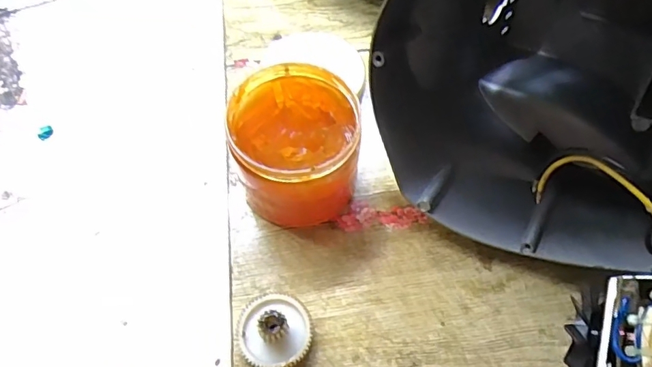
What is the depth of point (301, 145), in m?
0.29
